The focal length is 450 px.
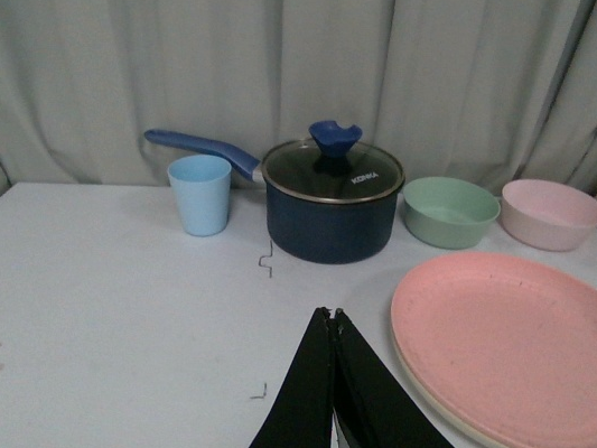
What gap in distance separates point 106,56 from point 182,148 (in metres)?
0.141

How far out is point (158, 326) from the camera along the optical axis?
436 millimetres

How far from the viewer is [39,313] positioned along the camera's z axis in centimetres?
44.4

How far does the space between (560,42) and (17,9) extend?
63.2 cm

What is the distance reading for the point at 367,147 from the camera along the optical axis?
0.578 meters

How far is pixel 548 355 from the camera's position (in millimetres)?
408

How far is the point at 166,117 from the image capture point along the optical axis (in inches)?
22.91

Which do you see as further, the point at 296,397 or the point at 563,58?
the point at 563,58

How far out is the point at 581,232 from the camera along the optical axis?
1.790ft

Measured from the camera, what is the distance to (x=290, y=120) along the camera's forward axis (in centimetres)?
58.0

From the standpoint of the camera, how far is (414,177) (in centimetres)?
64.5

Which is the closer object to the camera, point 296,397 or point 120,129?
point 296,397

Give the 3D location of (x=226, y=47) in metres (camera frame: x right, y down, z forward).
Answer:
(-0.086, -0.211, 0.528)

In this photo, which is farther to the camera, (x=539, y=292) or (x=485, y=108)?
(x=485, y=108)

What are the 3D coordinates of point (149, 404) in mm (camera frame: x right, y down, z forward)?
(-122, 148, 361)

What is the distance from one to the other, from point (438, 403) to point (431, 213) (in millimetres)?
333

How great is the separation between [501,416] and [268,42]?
0.450m

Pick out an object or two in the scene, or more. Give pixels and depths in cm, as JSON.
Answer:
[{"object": "pink plate", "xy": [521, 352], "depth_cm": 41.0}]
